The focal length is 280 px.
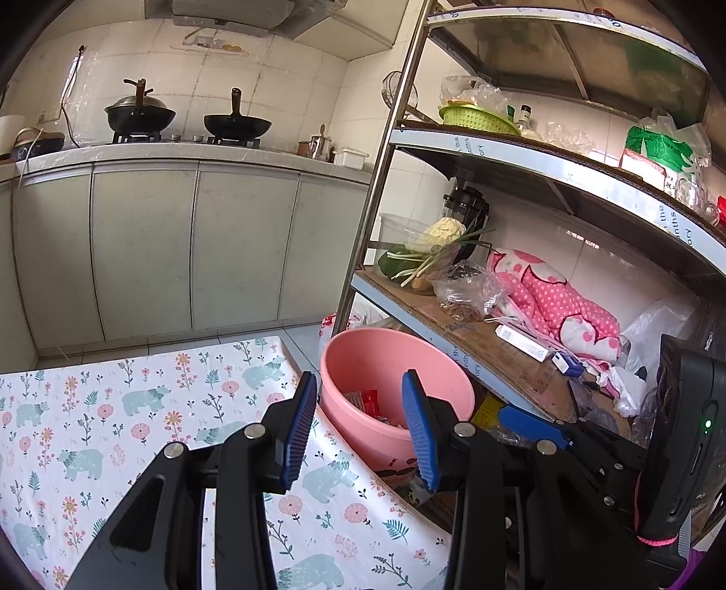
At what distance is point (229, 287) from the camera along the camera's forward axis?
1.034 m

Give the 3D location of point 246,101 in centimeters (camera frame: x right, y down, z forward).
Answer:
(-61.2, -111.0, 110.2)

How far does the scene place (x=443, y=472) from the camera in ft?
0.213

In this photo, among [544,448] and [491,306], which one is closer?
[544,448]

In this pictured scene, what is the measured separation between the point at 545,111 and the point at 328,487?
1.080 meters

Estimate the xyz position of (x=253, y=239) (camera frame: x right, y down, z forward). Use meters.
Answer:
(-0.414, -0.267, 1.001)

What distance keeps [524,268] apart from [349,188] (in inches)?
31.62

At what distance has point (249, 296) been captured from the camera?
1.115 meters

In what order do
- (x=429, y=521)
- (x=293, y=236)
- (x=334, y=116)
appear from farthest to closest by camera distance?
(x=334, y=116), (x=293, y=236), (x=429, y=521)

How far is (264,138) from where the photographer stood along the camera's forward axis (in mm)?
1286

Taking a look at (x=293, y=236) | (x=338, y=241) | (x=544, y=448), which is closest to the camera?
(x=544, y=448)

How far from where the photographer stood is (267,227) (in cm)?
101.5

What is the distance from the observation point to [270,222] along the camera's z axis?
1012 mm

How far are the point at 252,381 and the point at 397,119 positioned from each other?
663mm

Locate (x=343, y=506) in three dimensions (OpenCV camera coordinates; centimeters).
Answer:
(-1.6, 18.9, 21.9)

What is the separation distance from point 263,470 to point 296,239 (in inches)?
44.56

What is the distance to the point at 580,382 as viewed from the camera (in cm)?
46.0

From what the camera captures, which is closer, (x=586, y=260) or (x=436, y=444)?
(x=436, y=444)

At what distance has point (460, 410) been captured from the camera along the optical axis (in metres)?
0.365

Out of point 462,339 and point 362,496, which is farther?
point 462,339

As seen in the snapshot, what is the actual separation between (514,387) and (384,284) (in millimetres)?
389

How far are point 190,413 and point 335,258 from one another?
1091 millimetres

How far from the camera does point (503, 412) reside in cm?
18.3
